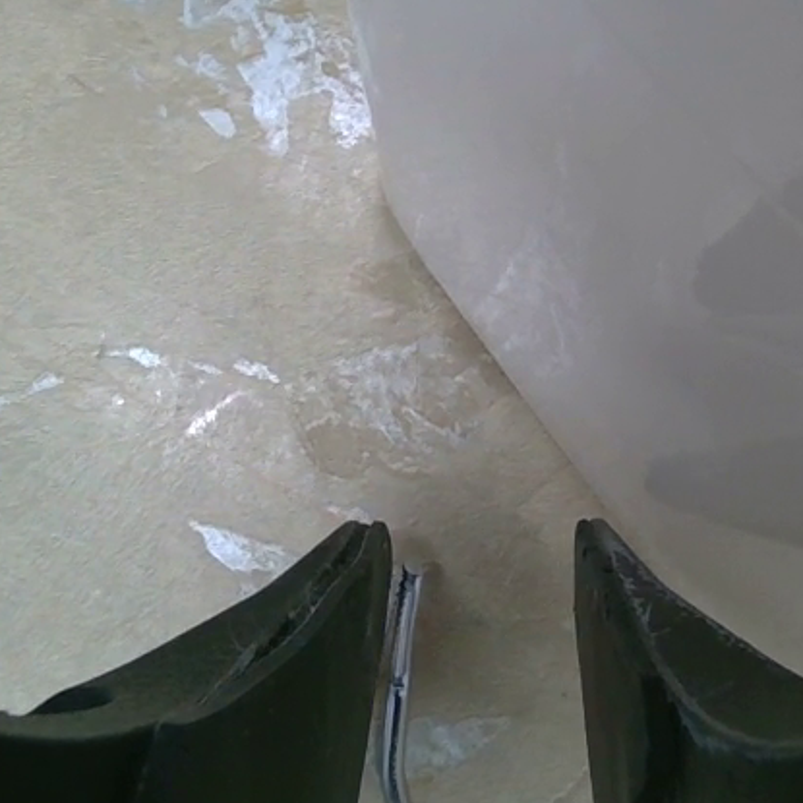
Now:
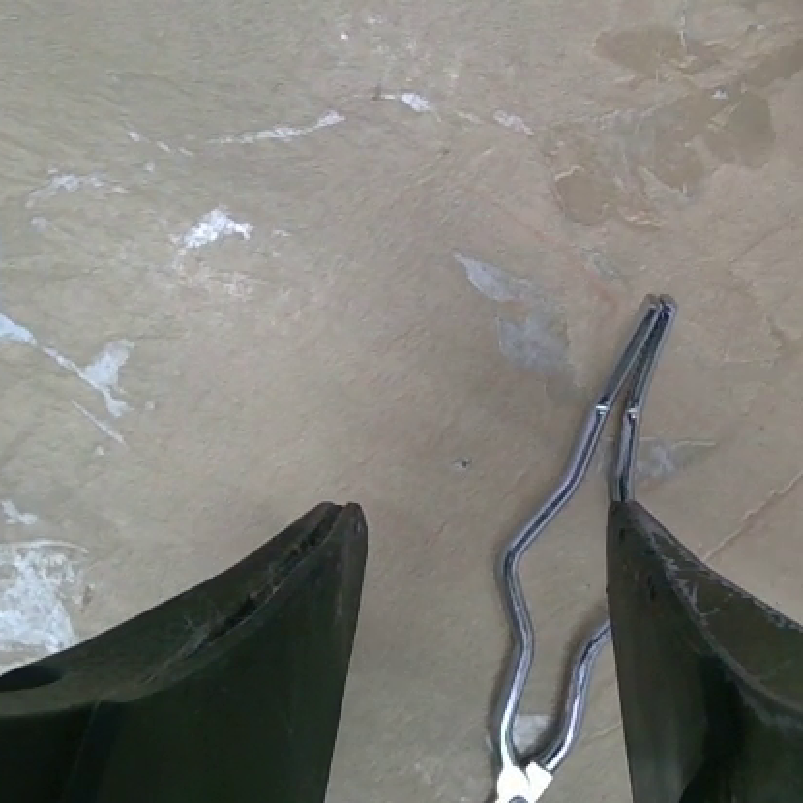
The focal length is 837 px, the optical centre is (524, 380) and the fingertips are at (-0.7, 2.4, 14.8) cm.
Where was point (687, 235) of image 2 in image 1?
[463, 479]
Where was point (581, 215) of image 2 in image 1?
[337, 467]
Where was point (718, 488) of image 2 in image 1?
[514, 771]
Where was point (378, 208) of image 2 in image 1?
[101, 476]
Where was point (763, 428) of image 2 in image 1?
[566, 695]
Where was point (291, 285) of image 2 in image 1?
out of view
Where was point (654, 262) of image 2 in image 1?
[425, 513]
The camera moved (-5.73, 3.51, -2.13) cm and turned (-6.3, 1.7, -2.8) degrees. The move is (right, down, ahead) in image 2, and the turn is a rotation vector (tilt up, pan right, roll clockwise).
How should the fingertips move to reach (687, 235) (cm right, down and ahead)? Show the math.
In image 1: (463, 479)
Lens distortion: small
With the camera's turn undone = (463, 479) rotated by (6.3, -1.7, 2.8) degrees = (436, 383)
Shift in x = 436 - 687 = -251 px
Pixels from centre = 436 - 524 = -88 px
Depth = (focal length * move right - pixels from centre * move ahead) / shift = (837 * (-5.73) - (-88) * (-2.13)) / (-251) = (-4796.01 - 187.44) / (-251) = -4983.45 / (-251) = 19.9 cm
Right of the camera = (x - centre x) * depth / focal length = (687 - 524) * 19.9 / 837 = 3.9 cm
Down from the camera = (y - centre y) * depth / focal length = (235 - 380) * 19.9 / 837 = -3.4 cm
Offset = (right, down, depth) - fingertips = (3.9, -3.4, 19.9) - (-0.7, 2.4, 14.8) = (4.6, -5.8, 5.1) cm
Would the fingertips close on that exact spot? no
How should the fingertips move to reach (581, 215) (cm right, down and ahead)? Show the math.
In image 1: (337, 467)
Lens distortion: small
With the camera's turn undone = (337, 467) rotated by (6.3, -1.7, 2.8) degrees = (310, 365)
Shift in x = 310 - 581 = -271 px
Pixels from centre = 310 - 524 = -214 px
Depth = (focal length * move right - pixels from centre * move ahead) / shift = (837 * (-5.73) - (-214) * (-2.13)) / (-271) = (-4796.01 - 455.82) / (-271) = -5251.83 / (-271) = 19.4 cm
Right of the camera = (x - centre x) * depth / focal length = (581 - 524) * 19.4 / 837 = 1.3 cm
Down from the camera = (y - centre y) * depth / focal length = (215 - 380) * 19.4 / 837 = -3.8 cm
Offset = (right, down, depth) - fingertips = (1.3, -3.8, 19.4) - (-0.7, 2.4, 14.8) = (2.0, -6.2, 4.6) cm
Would the fingertips close on that exact spot? no
